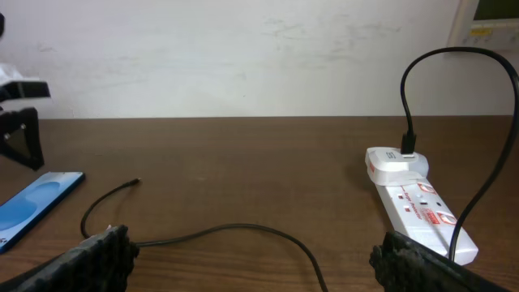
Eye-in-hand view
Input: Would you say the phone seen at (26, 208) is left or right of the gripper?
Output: left
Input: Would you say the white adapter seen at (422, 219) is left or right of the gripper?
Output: right
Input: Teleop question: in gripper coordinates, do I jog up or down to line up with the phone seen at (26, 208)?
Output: down
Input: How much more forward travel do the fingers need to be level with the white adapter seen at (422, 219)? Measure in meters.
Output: roughly 0.16 m
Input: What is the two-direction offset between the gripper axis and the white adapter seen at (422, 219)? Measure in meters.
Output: right: 0.18 m, then down: 0.12 m
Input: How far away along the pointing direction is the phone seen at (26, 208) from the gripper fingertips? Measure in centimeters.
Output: roughly 22 cm
